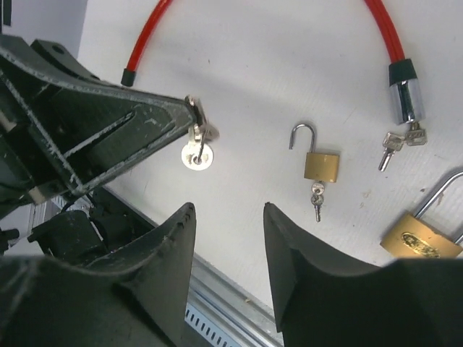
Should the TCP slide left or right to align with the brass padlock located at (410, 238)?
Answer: Right.
